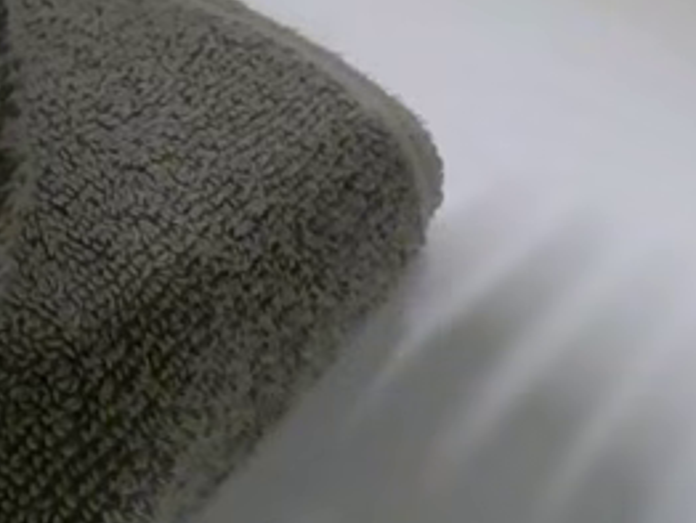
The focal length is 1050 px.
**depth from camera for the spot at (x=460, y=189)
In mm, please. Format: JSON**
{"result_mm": 327}

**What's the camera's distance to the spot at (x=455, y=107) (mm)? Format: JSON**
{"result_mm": 373}

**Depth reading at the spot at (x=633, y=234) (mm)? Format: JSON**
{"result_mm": 334}

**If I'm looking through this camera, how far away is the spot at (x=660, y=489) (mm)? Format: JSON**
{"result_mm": 240}

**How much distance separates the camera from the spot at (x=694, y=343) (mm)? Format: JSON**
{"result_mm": 291}

